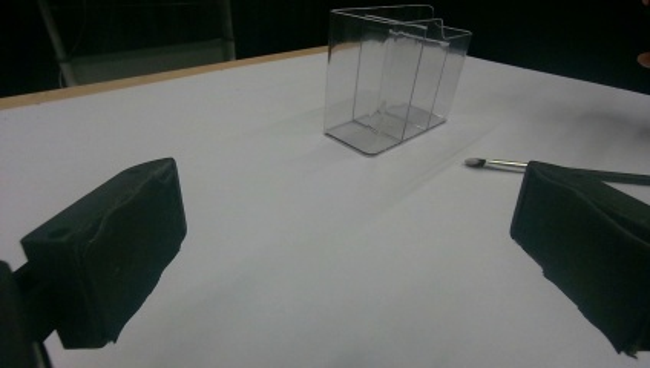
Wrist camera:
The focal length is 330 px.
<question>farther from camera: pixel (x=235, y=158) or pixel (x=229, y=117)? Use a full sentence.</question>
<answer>Comparing how far pixel (x=235, y=158) and pixel (x=229, y=117) are from the camera, the farther is pixel (x=229, y=117).</answer>
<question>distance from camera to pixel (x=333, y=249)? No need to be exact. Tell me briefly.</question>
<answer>Measured from the camera, pixel (x=333, y=249) is 0.19 m away.</answer>
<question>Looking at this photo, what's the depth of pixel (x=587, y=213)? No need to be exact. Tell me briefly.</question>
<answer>In camera coordinates, pixel (x=587, y=213) has a depth of 0.07 m.</answer>
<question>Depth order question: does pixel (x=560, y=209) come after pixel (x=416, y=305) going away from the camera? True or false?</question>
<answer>False.</answer>
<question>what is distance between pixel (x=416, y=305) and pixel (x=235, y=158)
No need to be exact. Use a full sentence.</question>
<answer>The vector from pixel (x=416, y=305) to pixel (x=235, y=158) has a length of 0.17 m.</answer>
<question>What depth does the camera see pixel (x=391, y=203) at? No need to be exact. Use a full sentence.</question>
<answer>As far as I can tell, pixel (x=391, y=203) is 0.23 m from the camera.</answer>
